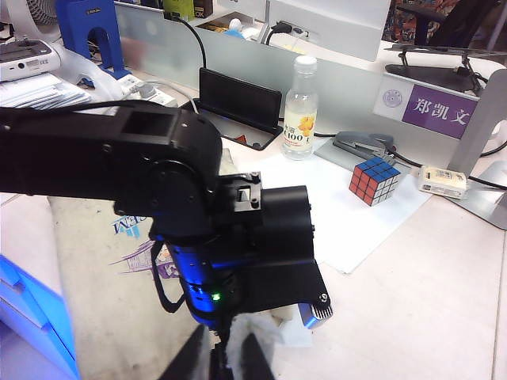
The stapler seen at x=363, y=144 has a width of 54mm.
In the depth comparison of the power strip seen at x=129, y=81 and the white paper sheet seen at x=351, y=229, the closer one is the white paper sheet.
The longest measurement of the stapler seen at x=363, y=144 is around 124mm.
